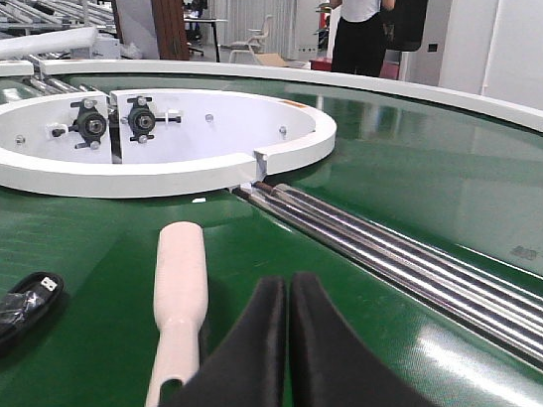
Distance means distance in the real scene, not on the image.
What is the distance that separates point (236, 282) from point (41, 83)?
1.135 metres

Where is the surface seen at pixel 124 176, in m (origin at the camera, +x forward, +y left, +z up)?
(0.614, 0.181, 0.034)

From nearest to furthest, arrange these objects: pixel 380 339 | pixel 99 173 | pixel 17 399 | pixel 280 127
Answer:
pixel 17 399, pixel 380 339, pixel 99 173, pixel 280 127

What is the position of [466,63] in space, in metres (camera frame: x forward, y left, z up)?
(3.380, -1.360, 0.982)

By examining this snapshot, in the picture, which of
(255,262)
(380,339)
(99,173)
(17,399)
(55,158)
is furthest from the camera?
(55,158)

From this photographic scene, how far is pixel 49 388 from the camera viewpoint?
0.329 meters

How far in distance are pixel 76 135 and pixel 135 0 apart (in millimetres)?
1280

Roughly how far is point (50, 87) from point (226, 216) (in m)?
0.937

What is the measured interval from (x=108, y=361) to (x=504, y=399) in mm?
278

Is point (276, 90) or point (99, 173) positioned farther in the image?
point (276, 90)

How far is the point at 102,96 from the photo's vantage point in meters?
1.049

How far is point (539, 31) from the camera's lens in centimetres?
298.9

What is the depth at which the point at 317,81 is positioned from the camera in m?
1.590

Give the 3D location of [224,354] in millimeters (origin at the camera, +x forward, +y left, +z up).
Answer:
(88, 8, -27)

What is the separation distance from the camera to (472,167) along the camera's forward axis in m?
0.824

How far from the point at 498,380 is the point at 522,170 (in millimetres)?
559

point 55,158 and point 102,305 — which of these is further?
point 55,158

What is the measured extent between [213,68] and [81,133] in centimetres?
74.9

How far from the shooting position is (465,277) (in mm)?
486

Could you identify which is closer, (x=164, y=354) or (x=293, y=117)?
(x=164, y=354)

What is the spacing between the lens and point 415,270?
0.494 m

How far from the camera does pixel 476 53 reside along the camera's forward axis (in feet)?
10.862

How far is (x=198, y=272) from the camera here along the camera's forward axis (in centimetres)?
37.1
